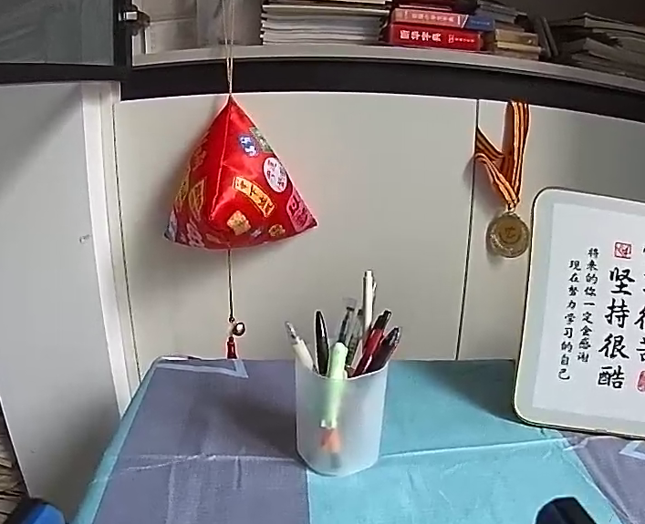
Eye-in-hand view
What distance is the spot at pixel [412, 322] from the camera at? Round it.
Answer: approx. 34 inches
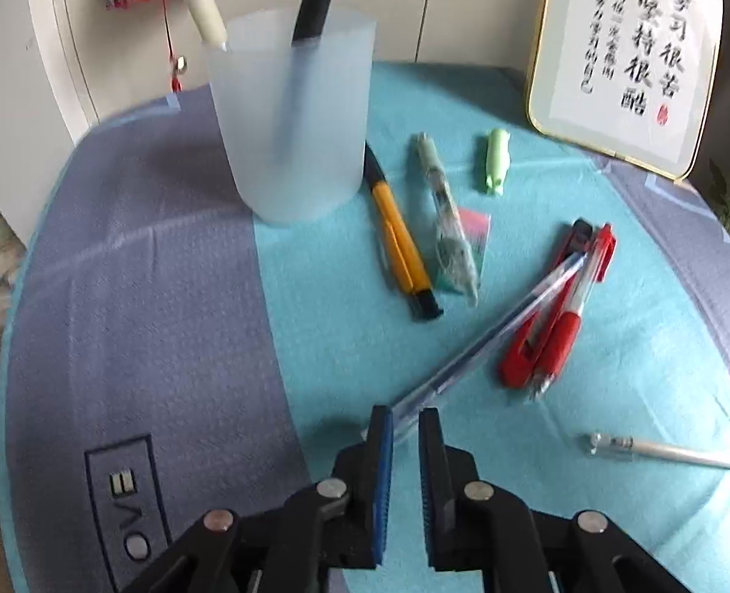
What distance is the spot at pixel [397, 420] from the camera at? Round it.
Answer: approx. 5 inches
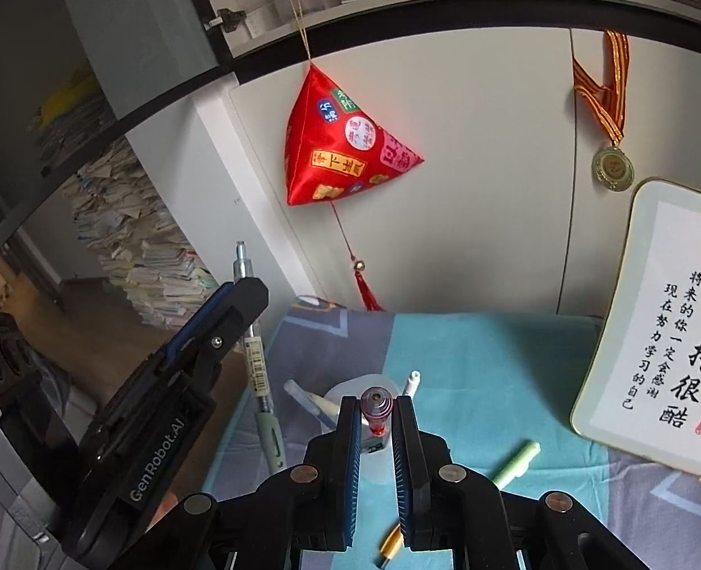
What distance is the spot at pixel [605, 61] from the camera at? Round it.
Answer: approx. 11 inches
